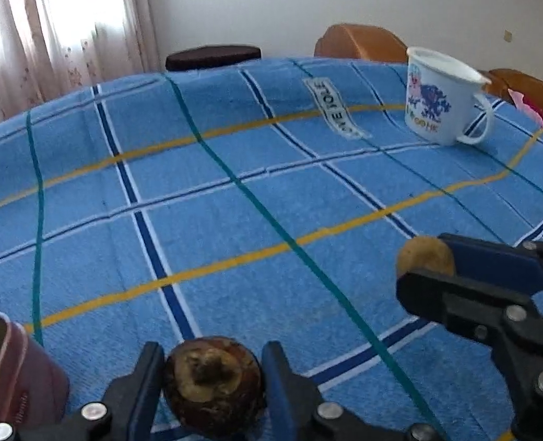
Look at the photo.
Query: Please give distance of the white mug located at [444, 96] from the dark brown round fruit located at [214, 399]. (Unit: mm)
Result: 354 mm
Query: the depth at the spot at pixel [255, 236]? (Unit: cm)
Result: 19.2 cm
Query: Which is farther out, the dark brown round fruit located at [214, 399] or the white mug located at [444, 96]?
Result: The white mug
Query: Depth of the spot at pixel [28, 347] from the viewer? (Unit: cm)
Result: 8.8 cm
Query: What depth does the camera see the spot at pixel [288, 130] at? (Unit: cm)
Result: 31.0 cm
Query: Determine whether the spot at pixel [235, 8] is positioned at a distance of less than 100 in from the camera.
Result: Yes
